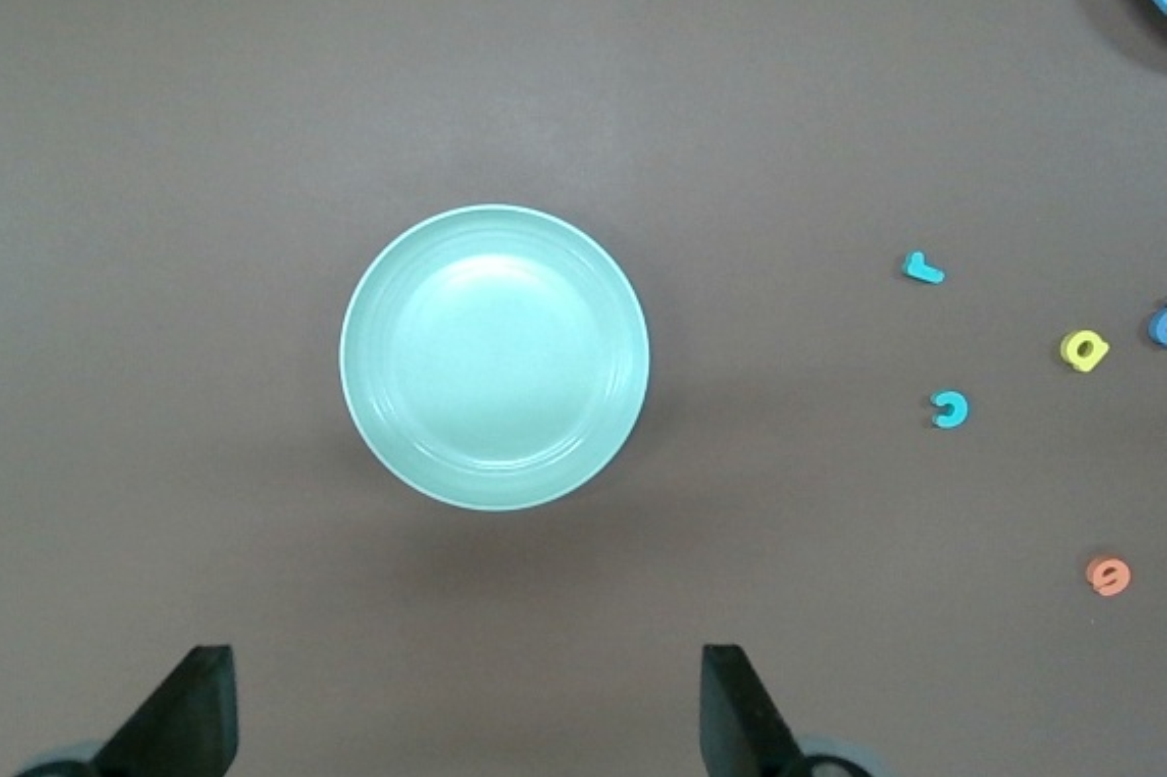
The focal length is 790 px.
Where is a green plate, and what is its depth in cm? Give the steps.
Position in the image: (494, 329)
Edges: (341, 356), (647, 356)
Span in the image = 647 - 341 = 306 px
Physical span ≈ 19.5 cm
Distance = focal length × physical span / span in the image = 790 × 19.5 / 306 = 50.3 cm
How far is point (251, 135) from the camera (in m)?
0.51
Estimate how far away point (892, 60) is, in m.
0.51
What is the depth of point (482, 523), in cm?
54.2
